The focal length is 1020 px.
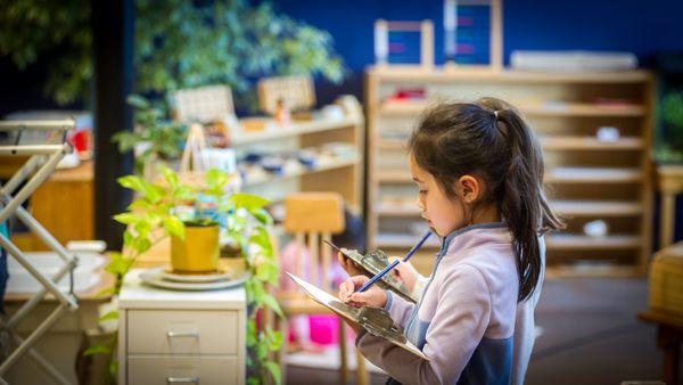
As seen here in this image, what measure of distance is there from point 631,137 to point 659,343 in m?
4.73

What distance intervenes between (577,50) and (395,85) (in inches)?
60.7

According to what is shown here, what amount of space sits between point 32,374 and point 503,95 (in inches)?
216

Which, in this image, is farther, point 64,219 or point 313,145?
point 313,145

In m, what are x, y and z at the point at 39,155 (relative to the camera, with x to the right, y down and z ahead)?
(-0.88, -0.11, 2.96)

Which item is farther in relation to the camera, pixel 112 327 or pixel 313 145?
pixel 313 145

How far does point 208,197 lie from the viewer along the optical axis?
122 inches

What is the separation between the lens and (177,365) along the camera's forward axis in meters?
2.90

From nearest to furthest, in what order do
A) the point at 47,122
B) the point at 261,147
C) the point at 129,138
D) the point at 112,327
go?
the point at 47,122
the point at 112,327
the point at 129,138
the point at 261,147

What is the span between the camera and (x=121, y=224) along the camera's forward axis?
4.38 meters

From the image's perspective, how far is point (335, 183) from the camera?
7.67 m

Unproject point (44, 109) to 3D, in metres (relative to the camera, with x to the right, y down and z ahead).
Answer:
(-2.25, -0.63, 7.73)

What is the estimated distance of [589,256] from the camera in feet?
27.7

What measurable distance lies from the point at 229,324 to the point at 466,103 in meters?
1.14

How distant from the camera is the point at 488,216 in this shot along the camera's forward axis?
6.84ft

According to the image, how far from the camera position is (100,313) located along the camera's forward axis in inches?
139

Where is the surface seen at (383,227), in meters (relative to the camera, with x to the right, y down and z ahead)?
(0.34, 0.29, 8.37)

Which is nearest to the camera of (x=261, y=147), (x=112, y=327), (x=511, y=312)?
(x=511, y=312)

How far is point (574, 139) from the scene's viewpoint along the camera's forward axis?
8.09 m

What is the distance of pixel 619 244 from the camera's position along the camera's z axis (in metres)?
8.10

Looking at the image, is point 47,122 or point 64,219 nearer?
point 47,122

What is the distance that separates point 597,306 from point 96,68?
3.90 meters

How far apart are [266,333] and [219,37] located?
12.3ft
